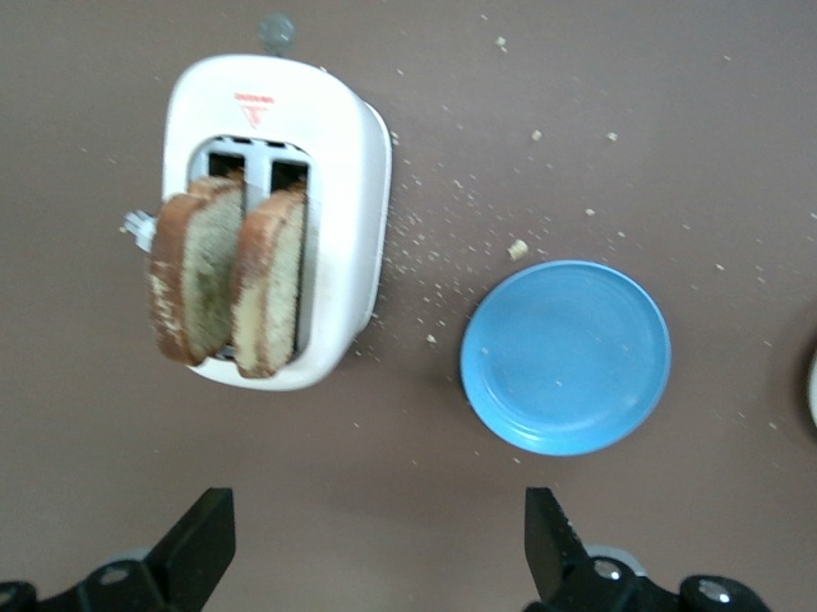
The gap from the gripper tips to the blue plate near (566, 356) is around 14.5 in.
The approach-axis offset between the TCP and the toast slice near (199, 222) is 4.5 in.
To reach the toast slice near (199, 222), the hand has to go left.
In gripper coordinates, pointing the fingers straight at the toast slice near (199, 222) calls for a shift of 4.2 in to the left and 4.0 in up.
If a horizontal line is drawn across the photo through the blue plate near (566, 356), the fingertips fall below it.
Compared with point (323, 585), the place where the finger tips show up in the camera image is higher.
